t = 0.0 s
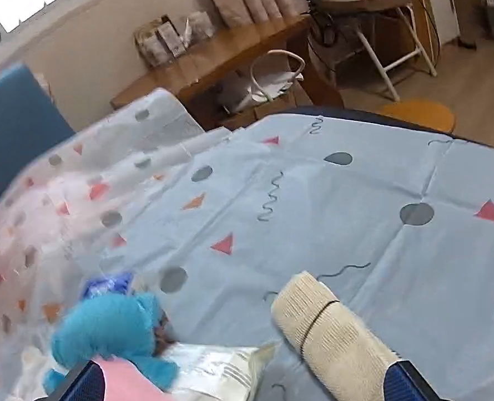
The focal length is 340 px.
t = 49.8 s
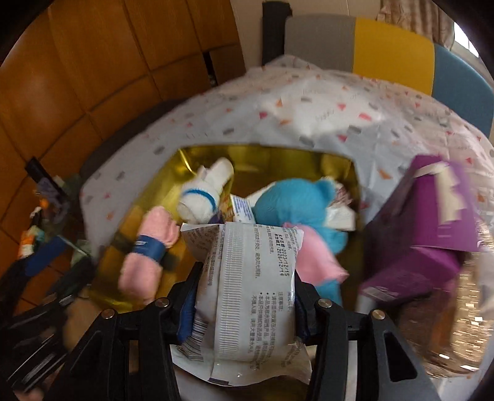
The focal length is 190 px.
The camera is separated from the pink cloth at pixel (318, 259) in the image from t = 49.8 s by 126 mm.
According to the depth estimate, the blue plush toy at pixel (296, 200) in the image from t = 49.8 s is 157 mm from the camera.
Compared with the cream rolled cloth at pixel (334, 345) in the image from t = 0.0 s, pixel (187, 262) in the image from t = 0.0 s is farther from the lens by 155 mm.
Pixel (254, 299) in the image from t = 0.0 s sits 272 mm from the camera.
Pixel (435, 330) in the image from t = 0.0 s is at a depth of 187 mm.
